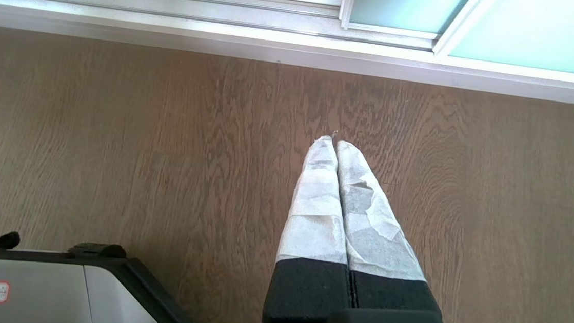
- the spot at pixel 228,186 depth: 65.5 cm.
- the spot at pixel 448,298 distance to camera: 61.9 cm.
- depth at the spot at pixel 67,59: 70.9 cm.
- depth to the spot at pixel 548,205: 64.8 cm.
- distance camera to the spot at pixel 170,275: 62.5 cm.
